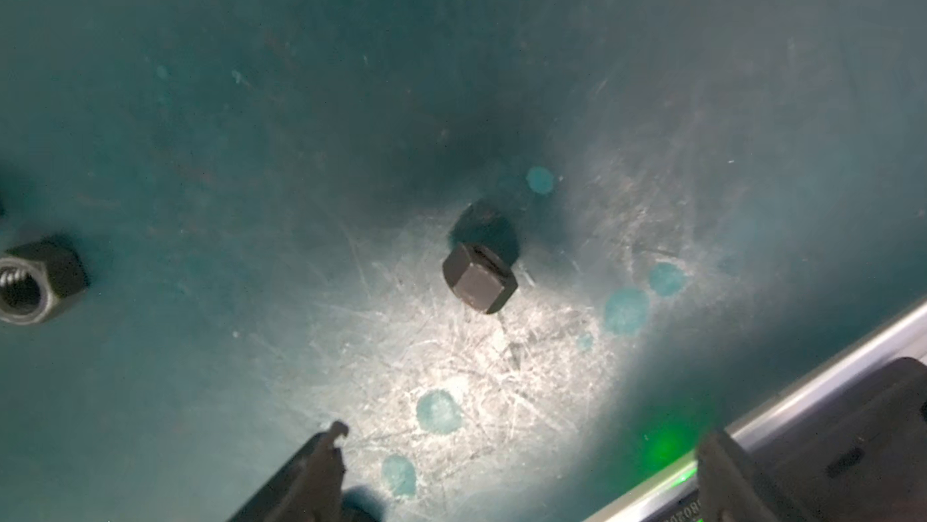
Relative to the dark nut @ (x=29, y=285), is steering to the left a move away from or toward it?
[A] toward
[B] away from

A

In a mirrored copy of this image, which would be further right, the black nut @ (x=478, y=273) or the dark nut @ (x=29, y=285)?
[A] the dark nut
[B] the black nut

A

